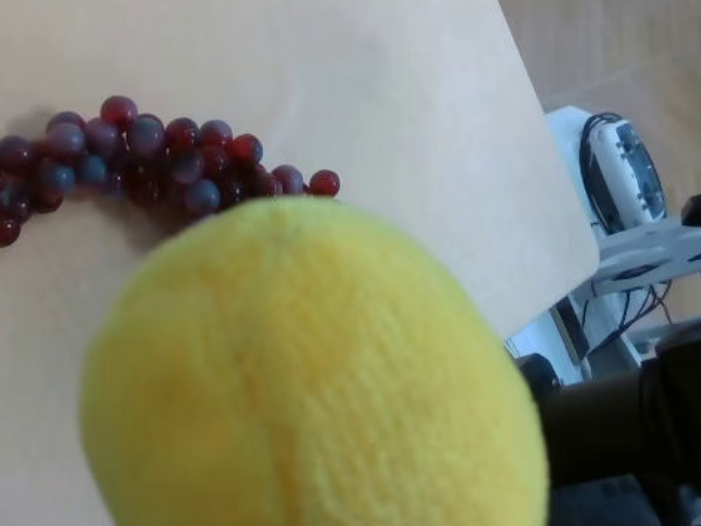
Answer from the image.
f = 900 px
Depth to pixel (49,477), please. Depth: 40.6 cm.
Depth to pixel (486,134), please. Depth: 83.7 cm.
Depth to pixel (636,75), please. Depth: 348.3 cm.
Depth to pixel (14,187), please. Depth: 40.7 cm.
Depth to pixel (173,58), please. Depth: 53.8 cm.
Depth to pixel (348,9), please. Depth: 71.3 cm.
